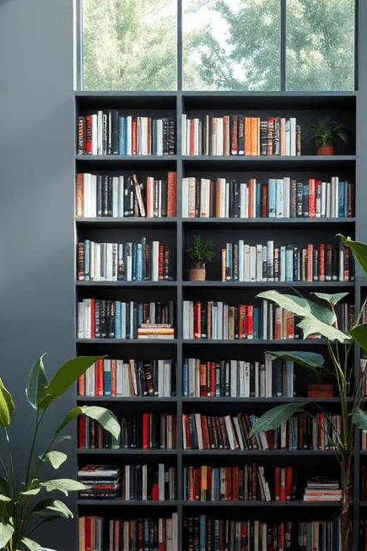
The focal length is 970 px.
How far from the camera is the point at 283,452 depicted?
5790 millimetres

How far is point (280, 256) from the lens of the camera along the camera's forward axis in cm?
602

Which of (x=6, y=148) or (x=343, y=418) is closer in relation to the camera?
(x=343, y=418)

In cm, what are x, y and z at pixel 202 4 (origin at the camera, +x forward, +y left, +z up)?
(641, -13, 168)

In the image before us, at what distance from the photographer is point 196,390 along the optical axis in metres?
5.97

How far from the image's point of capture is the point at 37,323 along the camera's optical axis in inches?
242

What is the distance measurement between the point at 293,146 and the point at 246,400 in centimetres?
159

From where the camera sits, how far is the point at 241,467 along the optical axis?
5.91 metres

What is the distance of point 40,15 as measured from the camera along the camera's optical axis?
6.37 metres

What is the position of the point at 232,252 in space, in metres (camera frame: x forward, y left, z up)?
(6.08, -0.31, 0.14)

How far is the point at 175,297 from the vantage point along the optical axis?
6.25 metres

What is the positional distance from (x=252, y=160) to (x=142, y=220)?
770 mm

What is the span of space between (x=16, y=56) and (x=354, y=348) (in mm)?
2762

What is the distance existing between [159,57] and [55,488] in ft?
9.21

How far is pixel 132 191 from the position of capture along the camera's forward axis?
6139mm

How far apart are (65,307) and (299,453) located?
1705 mm

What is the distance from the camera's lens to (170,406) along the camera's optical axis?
20.2ft

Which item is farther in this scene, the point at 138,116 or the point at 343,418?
the point at 138,116

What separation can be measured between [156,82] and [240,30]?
623 millimetres

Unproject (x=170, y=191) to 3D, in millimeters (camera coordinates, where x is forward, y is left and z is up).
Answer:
(6094, 71, 504)

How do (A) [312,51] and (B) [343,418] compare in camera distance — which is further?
(A) [312,51]
